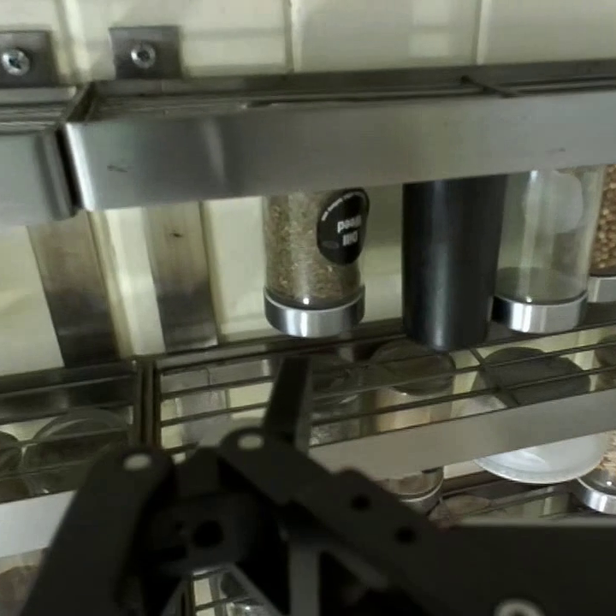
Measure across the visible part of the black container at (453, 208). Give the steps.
Real span ≈ 3.6 cm
Edge pixels: (402, 261), (496, 263)
Apparent span = √((496 - 402)² + (263 - 261)²) = 94 px
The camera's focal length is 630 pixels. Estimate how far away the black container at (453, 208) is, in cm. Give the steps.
Distance from the camera = focal length · real span / apparent span = 630 · 3.6 / 94 = 24.1 cm
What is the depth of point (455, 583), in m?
0.073
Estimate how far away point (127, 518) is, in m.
0.093
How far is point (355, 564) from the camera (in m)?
0.083
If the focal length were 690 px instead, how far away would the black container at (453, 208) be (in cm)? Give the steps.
Distance from the camera = focal length · real span / apparent span = 690 · 3.6 / 94 = 26.4 cm
